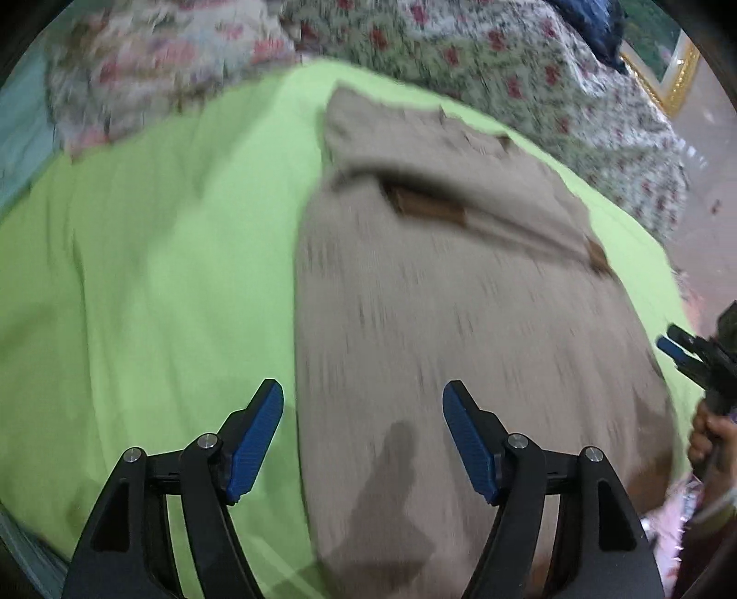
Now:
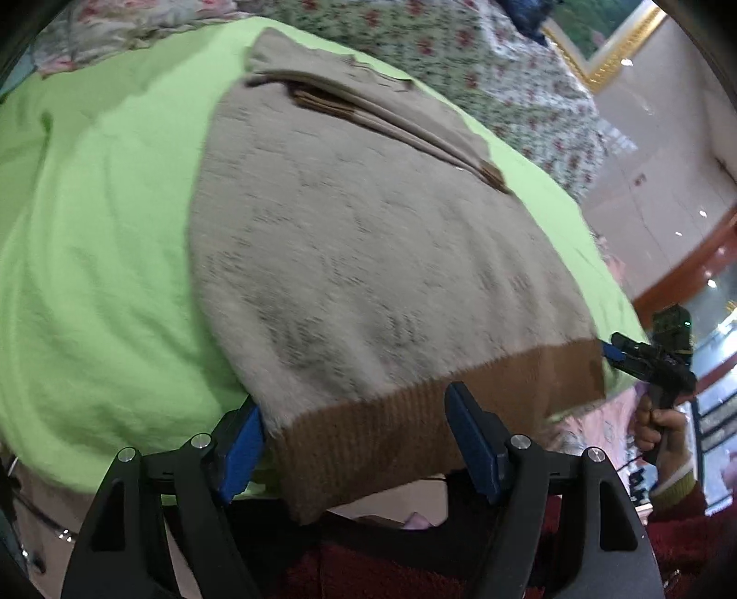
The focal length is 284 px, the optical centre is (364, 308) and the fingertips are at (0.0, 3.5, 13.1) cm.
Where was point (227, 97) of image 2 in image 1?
[310, 215]
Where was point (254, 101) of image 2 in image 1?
[343, 222]
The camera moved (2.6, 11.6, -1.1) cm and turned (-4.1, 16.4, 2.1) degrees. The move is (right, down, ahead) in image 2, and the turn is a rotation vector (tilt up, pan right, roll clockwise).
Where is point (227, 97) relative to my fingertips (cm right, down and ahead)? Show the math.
Match in image 1: (310, 215)
Lens distortion: too large to triangulate
Depth ≈ 18.5 cm
Right of the camera ≈ -12.7 cm
Down from the camera ≈ -19.5 cm
From the fingertips = (right, down, depth) - fingertips = (-12.7, -19.5, 18.5) - (0.0, 3.5, 13.1) = (-12.7, -23.0, 5.4) cm
If I closed now, would that point be between the fingertips? no
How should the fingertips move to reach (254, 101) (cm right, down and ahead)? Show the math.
Match in image 1: (343, 222)
Lens distortion: too large to triangulate
Depth ≈ 19.2 cm
Right of the camera ≈ -10.0 cm
Down from the camera ≈ -18.8 cm
From the fingertips = (right, down, depth) - fingertips = (-10.0, -18.8, 19.2) - (0.0, 3.5, 13.1) = (-10.0, -22.3, 6.1) cm
If I closed now, would that point be between the fingertips? no
